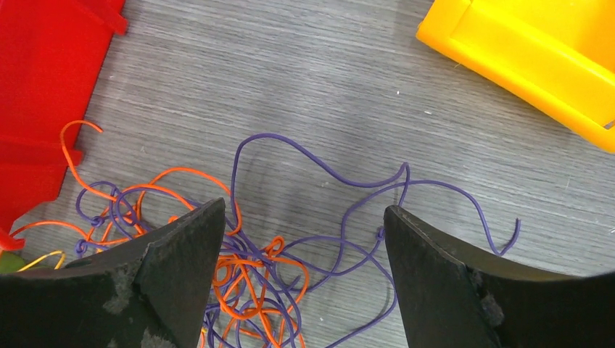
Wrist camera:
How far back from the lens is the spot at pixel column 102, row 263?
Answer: 7.5 centimeters.
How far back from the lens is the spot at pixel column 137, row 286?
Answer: 7.5 centimeters.
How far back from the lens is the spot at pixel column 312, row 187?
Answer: 19.3 centimeters.
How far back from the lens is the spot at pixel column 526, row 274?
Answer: 6.7 centimeters.
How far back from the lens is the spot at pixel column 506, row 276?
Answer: 6.3 centimeters.
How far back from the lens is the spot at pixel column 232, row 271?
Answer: 18.9 centimeters.
